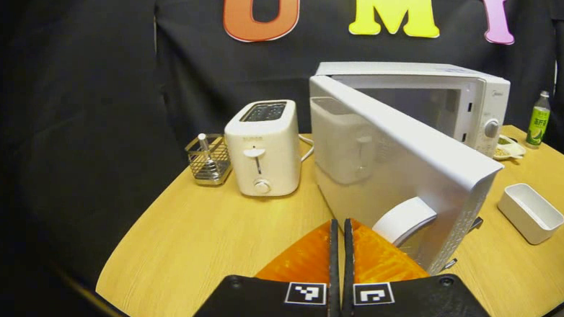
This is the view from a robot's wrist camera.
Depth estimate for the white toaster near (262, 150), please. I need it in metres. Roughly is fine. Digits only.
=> 0.38
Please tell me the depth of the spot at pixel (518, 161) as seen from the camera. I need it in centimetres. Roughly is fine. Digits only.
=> 36
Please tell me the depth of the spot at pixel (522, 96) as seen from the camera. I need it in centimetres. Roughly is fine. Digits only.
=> 51
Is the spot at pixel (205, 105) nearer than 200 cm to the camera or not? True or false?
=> true
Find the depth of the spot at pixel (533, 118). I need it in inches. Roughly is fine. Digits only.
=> 14
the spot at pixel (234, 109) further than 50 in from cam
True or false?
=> false
